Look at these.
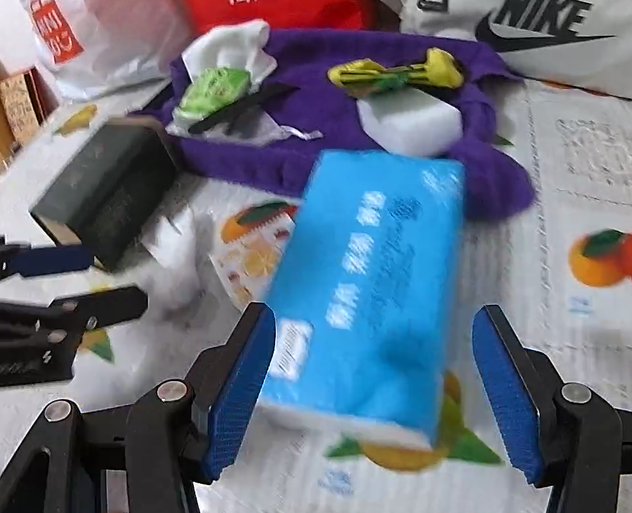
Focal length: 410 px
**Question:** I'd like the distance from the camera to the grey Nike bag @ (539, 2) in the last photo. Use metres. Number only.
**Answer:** 0.278

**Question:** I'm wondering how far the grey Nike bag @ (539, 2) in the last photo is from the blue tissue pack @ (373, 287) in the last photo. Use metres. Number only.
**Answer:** 0.314

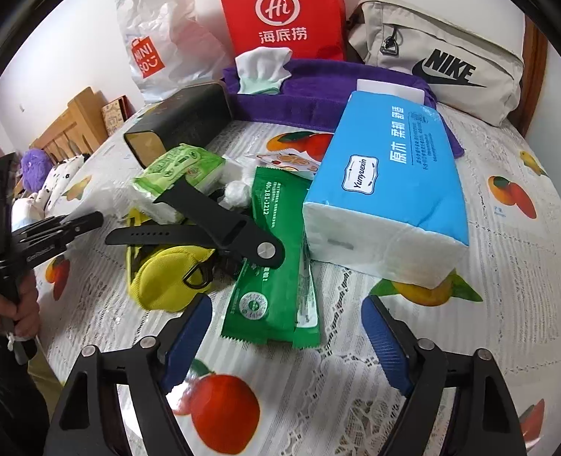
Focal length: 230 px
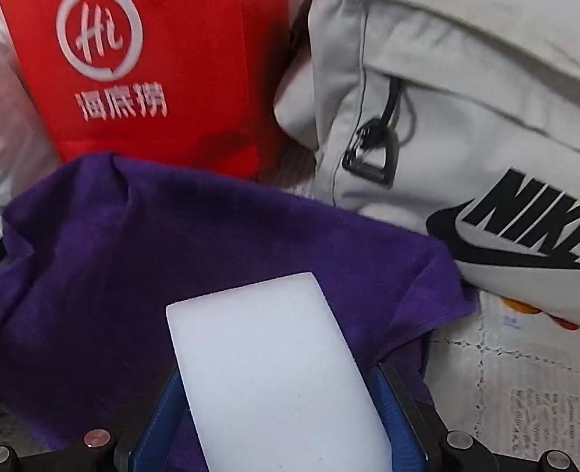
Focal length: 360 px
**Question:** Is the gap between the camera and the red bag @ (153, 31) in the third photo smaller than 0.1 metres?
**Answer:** no

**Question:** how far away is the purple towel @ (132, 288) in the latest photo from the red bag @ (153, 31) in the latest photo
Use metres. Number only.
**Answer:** 0.181

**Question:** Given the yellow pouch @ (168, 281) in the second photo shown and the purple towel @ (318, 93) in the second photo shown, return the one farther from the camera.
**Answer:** purple towel

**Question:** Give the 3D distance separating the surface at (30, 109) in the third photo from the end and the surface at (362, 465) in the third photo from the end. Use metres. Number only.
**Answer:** 0.988

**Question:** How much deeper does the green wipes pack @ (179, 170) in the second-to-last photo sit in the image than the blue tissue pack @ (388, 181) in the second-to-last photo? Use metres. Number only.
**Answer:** 0.054

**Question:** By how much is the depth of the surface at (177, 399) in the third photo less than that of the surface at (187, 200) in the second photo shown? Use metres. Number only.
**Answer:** 0.050

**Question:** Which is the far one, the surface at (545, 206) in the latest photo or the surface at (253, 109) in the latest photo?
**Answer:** surface at (253, 109) in the latest photo

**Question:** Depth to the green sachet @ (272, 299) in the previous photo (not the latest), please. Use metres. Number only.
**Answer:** 0.123

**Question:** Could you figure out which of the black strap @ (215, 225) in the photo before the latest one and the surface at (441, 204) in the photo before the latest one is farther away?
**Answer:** black strap @ (215, 225) in the photo before the latest one

